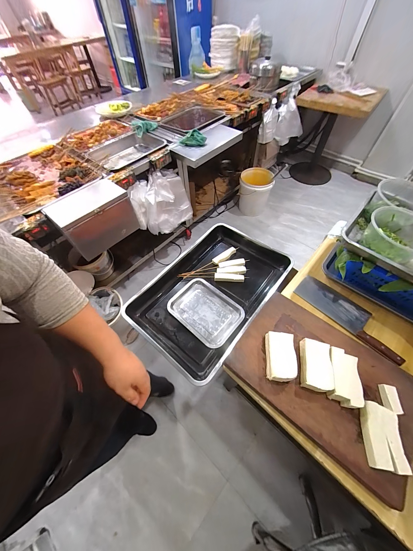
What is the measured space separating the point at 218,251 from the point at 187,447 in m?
1.042

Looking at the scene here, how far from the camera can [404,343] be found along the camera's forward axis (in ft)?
2.024

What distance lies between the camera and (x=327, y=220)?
6.443 ft

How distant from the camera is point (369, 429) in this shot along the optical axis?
1.515ft

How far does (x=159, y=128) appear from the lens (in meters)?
1.332

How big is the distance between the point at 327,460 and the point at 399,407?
21.6cm

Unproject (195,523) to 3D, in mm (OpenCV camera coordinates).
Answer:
(-50, 1131, 913)

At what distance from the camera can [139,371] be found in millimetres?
441

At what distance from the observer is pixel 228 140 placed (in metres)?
1.247

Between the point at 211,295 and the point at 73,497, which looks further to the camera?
the point at 73,497

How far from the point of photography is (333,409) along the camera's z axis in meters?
0.504

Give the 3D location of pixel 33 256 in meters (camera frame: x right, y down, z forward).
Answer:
(-0.277, -0.031, 0.320)

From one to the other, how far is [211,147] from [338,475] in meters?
1.465

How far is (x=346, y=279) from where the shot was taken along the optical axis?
0.704 m

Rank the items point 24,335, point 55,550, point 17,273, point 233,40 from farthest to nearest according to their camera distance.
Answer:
point 233,40 → point 55,550 → point 17,273 → point 24,335

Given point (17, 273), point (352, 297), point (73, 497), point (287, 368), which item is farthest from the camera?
point (73, 497)

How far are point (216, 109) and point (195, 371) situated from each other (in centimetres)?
165.7

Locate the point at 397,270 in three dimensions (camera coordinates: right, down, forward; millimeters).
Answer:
(520, -13, 544)

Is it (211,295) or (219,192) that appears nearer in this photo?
(211,295)

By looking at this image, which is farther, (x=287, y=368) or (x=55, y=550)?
(x=55, y=550)

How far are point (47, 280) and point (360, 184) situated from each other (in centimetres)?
293.2

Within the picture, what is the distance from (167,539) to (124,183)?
1676mm

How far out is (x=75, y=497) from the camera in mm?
1001
